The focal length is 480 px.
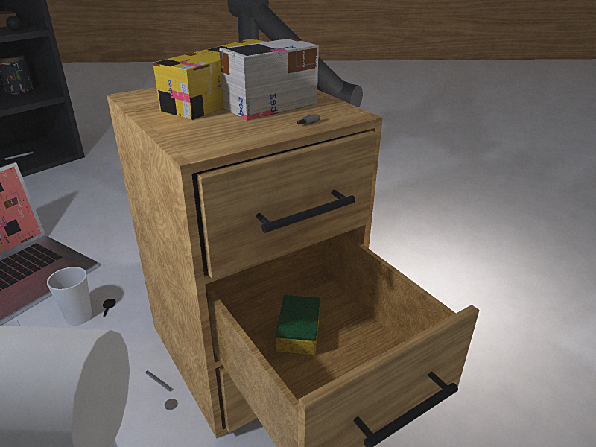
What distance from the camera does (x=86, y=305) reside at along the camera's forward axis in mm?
990

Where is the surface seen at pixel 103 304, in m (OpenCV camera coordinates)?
(-0.429, 0.178, 1.048)

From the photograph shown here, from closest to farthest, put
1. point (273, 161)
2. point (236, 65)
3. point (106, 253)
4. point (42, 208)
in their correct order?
point (273, 161) → point (236, 65) → point (106, 253) → point (42, 208)

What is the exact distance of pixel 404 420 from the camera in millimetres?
528

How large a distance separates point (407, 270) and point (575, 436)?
485 mm

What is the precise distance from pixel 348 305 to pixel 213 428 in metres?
0.30

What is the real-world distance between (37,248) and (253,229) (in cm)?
85.8

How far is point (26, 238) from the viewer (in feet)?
4.02

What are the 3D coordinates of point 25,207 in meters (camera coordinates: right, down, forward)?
(-0.692, -0.041, 1.210)

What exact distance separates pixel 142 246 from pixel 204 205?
0.35 metres

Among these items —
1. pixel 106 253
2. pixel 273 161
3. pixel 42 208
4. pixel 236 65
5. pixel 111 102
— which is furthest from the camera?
pixel 42 208

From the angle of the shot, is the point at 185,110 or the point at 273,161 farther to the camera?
the point at 185,110

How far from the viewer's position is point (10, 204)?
1.18 metres

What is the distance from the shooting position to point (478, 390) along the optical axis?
86.7 centimetres

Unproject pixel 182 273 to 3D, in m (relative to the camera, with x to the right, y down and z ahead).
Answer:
(-0.157, 0.068, 0.650)

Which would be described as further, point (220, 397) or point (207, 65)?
point (220, 397)

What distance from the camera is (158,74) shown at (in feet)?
2.11

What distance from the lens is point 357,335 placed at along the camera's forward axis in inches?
29.15

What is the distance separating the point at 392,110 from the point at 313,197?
1.67m

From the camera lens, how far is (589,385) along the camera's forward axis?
0.88 metres

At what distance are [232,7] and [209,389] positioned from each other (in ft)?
2.54

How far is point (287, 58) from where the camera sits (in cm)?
64.3

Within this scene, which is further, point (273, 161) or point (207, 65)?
point (207, 65)
